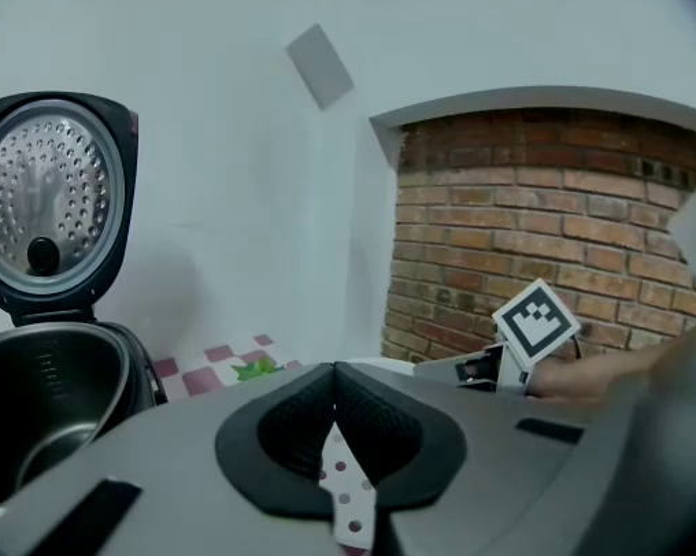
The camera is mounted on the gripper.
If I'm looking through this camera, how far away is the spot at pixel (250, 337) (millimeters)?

Approximately 526 millimeters.

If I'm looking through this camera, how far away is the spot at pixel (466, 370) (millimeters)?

Approximately 202 millimeters.

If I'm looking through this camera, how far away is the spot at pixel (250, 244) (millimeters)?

Approximately 483 millimeters.

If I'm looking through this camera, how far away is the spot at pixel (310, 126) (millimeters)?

Approximately 534 millimeters.

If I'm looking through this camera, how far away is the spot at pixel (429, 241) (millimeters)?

Approximately 593 millimeters.

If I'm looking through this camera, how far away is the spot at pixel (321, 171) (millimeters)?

Approximately 571 millimeters.

